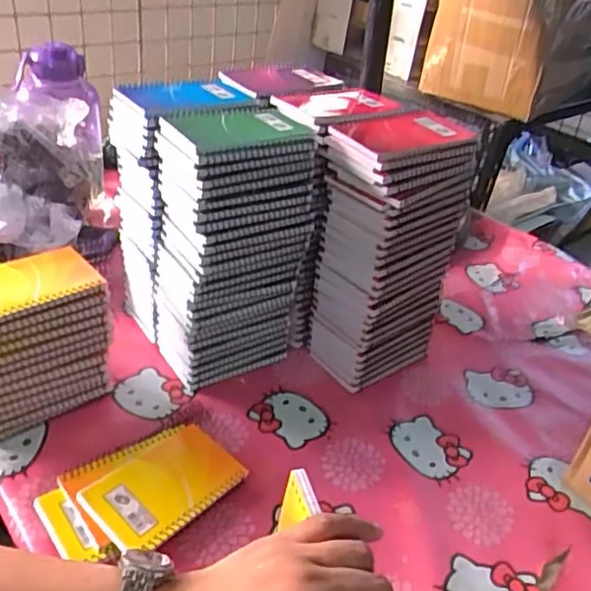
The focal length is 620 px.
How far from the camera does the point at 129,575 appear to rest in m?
0.30

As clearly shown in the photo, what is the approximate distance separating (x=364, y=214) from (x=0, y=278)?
0.35 metres

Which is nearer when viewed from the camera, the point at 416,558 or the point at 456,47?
the point at 416,558

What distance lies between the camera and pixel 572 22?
1.04 meters

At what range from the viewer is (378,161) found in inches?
22.42

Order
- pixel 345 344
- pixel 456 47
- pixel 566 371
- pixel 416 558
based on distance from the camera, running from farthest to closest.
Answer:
pixel 456 47 → pixel 566 371 → pixel 345 344 → pixel 416 558

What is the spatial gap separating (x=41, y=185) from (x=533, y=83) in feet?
2.64

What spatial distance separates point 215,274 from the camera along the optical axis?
0.62 meters

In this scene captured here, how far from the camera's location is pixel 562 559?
0.56m

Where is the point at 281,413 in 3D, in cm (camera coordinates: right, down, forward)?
(-1.5, 13.0, 68.3)

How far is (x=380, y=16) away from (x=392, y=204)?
53.6 cm

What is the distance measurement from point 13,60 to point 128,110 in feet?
1.54

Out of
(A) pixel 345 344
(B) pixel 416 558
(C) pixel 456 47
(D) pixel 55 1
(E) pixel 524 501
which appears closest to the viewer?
(B) pixel 416 558

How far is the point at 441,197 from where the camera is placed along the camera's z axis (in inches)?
25.31

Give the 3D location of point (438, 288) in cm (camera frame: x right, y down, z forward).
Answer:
(16.7, -0.8, 72.5)

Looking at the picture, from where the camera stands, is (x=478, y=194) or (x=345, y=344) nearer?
(x=345, y=344)

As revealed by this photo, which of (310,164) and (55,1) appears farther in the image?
(55,1)

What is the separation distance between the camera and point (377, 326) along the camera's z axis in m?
0.67

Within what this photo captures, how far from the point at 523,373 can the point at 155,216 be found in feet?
1.59

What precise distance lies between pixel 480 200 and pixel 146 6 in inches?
27.89

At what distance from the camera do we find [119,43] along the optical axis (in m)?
1.11

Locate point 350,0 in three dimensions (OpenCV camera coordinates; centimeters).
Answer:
(11.3, -60.4, 126.7)

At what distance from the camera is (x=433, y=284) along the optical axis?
716 mm
